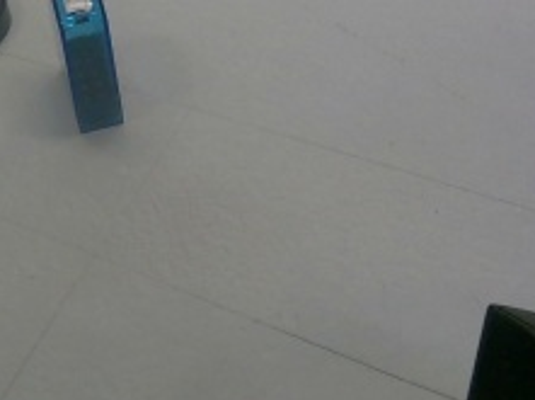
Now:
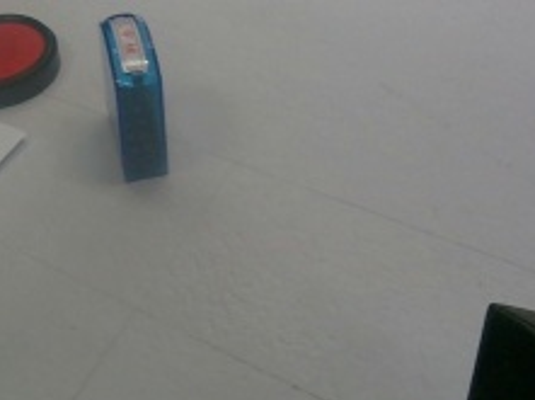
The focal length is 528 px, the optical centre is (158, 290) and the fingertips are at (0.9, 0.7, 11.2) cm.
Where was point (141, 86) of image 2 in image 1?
[90, 34]
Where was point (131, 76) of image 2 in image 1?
[74, 16]
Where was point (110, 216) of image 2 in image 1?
[65, 168]
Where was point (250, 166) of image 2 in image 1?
[205, 111]
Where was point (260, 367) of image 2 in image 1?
[221, 304]
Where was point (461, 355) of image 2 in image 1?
[421, 281]
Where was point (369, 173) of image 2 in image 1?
[325, 111]
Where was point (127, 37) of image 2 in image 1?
out of view
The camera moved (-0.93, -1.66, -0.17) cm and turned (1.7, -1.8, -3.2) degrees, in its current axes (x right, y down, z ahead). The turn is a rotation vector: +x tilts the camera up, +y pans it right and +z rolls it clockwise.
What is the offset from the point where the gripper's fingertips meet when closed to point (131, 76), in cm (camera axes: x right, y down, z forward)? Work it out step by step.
In image 1: (74, 16)
Lens distortion: small
Without the rotation = (74, 16) rotated by (-1.7, 1.8, 3.2) degrees = (107, 33)
Shift in y = 33 - 76 = -43 px
Pixels from centre = 33 - 290 = -257 px
Depth = (focal length * move down - pixels from centre * move ahead) / shift = (528 * (-1.66) - (-257) * (-0.17)) / (-43) = (-876.48 - 43.69) / (-43) = -920.17 / (-43) = 21.4 cm
Right of the camera = (x - centre x) * depth / focal length = (131 - 158) * 21.4 / 528 = -1.1 cm
Down from the camera = (y - centre y) * depth / focal length = (76 - 290) * 21.4 / 528 = -8.7 cm
Offset = (right, down, depth) - fingertips = (-1.1, -8.7, 21.4) - (0.9, 0.7, 11.2) = (-2.0, -9.4, 10.2) cm
Between the fingers? no
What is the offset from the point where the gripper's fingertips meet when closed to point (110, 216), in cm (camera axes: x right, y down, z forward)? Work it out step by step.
In image 1: (65, 168)
Lens distortion: small
Without the rotation = (65, 168) rotated by (-1.7, 1.8, 3.2) degrees = (89, 180)
Shift in y = 180 - 216 = -36 px
Pixels from centre = 180 - 290 = -110 px
Depth = (focal length * move down - pixels from centre * move ahead) / shift = (528 * (-1.66) - (-110) * (-0.17)) / (-36) = (-876.48 - 18.7) / (-36) = -895.18 / (-36) = 24.9 cm
Right of the camera = (x - centre x) * depth / focal length = (110 - 158) * 24.9 / 528 = -2.3 cm
Down from the camera = (y - centre y) * depth / focal length = (216 - 290) * 24.9 / 528 = -3.5 cm
Offset = (right, down, depth) - fingertips = (-2.3, -3.5, 24.9) - (0.9, 0.7, 11.2) = (-3.2, -4.2, 13.7) cm
Between the fingers? no
